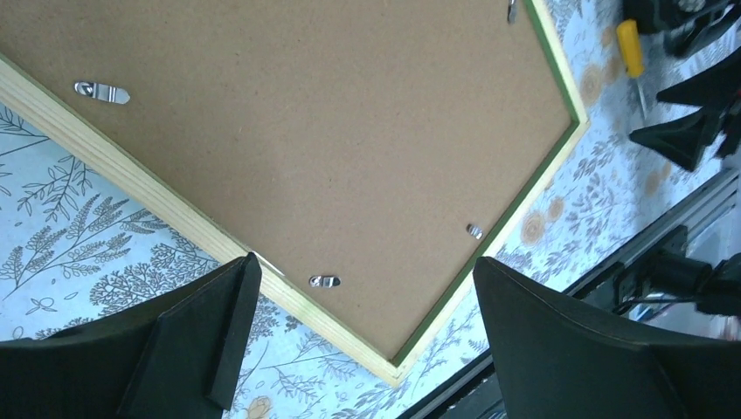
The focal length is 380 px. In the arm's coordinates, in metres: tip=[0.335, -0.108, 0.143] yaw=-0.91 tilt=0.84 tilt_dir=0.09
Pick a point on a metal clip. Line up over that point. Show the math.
Metal clip: at (96, 91)
Spot straight below the gripper: (277, 212)
Offset right in the image ≈ -0.090 m
Offset up in the image ≈ 0.071 m
Image right, in the arm's axes = (cos(yaw), sin(yaw)) = (cos(-0.91), sin(-0.91)) = (0.614, -0.790)
Image up, in the arm's axes = (-sin(yaw), cos(yaw)) = (0.790, 0.614)
Move = offset right · image right + offset up · image up = -0.090 · (0.614, -0.790) + 0.071 · (0.790, 0.614) = (0.001, 0.115) m
New position = tip + move = (0.335, -0.108) + (0.001, 0.115) = (0.336, 0.007) m
Distance to move = √(0.001² + 0.115²) = 0.115 m
Lined up already (within 0.02 m)? 0.115 ≥ 0.02, so no
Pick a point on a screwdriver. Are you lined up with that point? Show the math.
Screwdriver: at (628, 41)
Spot straight below the gripper: (277, 212)
Offset right in the image ≈ 0.396 m
Offset up in the image ≈ 0.154 m
Image right, in the arm's axes = (cos(yaw), sin(yaw)) = (cos(-0.91), sin(-0.91)) = (0.614, -0.790)
Image up, in the arm's axes = (-sin(yaw), cos(yaw)) = (0.790, 0.614)
Move = offset right · image right + offset up · image up = 0.396 · (0.614, -0.790) + 0.154 · (0.790, 0.614) = (0.365, -0.218) m
New position = tip + move = (0.335, -0.108) + (0.365, -0.218) = (0.700, -0.326) m
Distance to move = √(0.365² + (-0.218)²) = 0.425 m
Lined up (within 0.02 m)? 0.425 ≥ 0.02, so no
